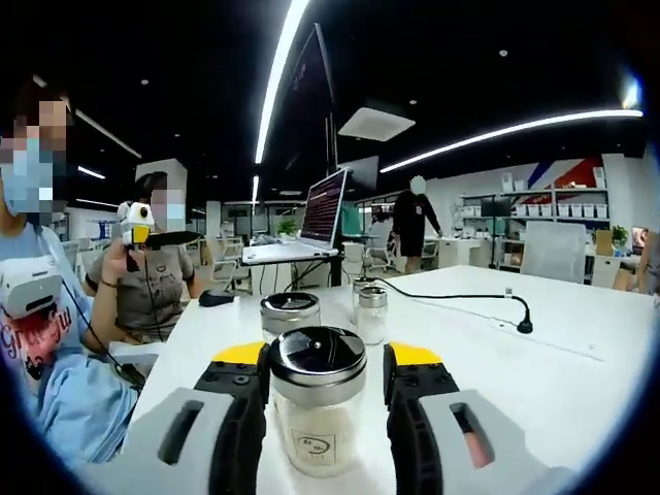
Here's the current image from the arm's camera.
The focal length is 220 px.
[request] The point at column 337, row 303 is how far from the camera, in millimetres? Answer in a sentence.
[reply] The depth of the point at column 337, row 303 is 538 mm.
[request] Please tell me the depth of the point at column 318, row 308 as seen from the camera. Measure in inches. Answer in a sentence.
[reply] From the viewpoint of this photo, the point at column 318, row 308 is 7 in away.
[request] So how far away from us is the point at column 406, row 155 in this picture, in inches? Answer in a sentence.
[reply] The point at column 406, row 155 is at a depth of 168 in.
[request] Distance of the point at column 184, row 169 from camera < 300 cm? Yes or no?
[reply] No
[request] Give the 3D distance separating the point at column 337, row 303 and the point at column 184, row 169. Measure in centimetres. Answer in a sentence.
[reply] The estimated distance from the point at column 184, row 169 to the point at column 337, row 303 is 506 cm.
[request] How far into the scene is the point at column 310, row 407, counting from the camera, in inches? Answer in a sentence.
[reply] Relative to the camera, the point at column 310, row 407 sits at a depth of 3 in.
